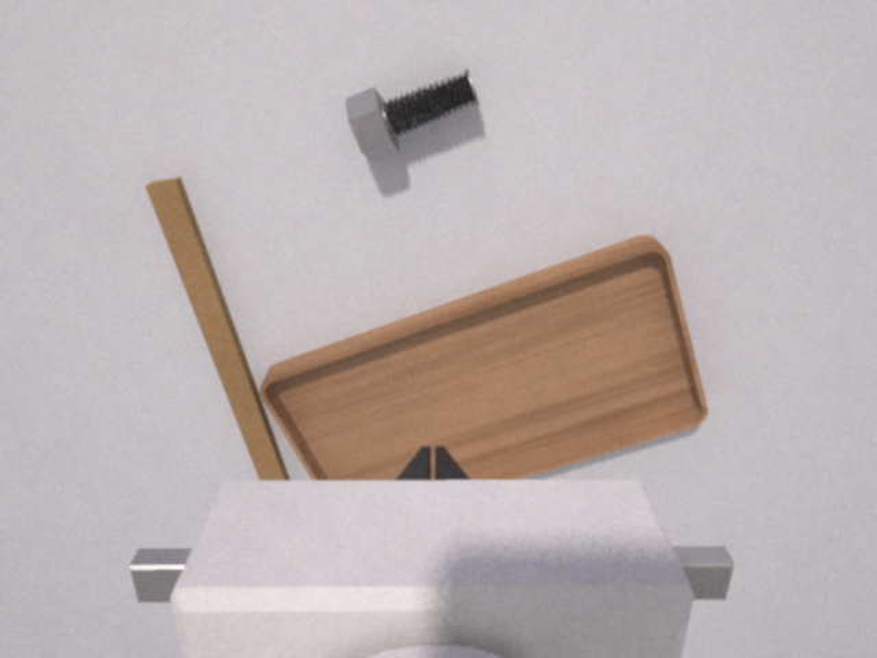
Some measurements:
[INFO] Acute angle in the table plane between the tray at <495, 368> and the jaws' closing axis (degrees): 22
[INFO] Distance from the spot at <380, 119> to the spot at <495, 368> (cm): 10.7
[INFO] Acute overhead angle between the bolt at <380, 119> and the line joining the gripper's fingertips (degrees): 21
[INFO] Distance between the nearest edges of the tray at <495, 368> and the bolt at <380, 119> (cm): 6.0
